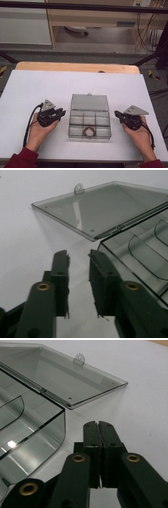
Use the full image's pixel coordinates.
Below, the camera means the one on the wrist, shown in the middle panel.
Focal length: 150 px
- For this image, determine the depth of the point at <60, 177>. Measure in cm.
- About 28.0 centimetres.
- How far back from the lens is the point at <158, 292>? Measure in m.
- About 0.165 metres.
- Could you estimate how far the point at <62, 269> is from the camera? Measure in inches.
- About 3.2 inches.
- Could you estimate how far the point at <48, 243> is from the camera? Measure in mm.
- About 174 millimetres.
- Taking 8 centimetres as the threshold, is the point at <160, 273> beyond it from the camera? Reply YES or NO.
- YES.
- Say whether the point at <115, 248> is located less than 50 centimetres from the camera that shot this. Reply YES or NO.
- YES.
